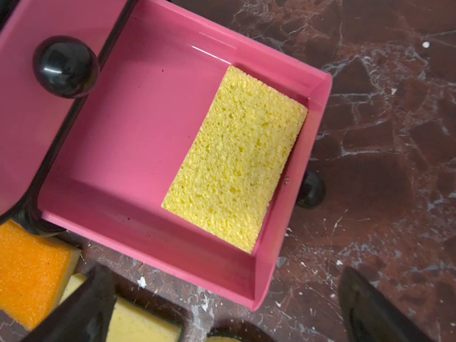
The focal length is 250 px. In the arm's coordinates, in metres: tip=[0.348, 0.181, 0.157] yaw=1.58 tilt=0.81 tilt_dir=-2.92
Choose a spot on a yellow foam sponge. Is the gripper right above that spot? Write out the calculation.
Yellow foam sponge: at (220, 193)
Going straight down, the gripper lands at: (255, 250)
Gap right in the picture ≈ -0.025 m
Gap up in the picture ≈ 0.039 m
Picture right, in the arm's axes = (cos(yaw), sin(yaw)) = (cos(1.58), sin(1.58)) = (-0.009, 1.000)
Picture up, in the arm's axes = (-sin(yaw), cos(yaw)) = (-1.000, -0.009)
Move = gap right × picture right + gap up × picture up = -0.025 × (-0.009, 1.000) + 0.039 × (-1.000, -0.009) = (-0.039, -0.025) m
New position = tip + move = (0.348, 0.181) + (-0.039, -0.025) = (0.309, 0.156) m
Length of the move = √((-0.039)² + (-0.025)²) = 0.046 m
Lined up (within 0.02 m)? 0.046 ≥ 0.02, so no
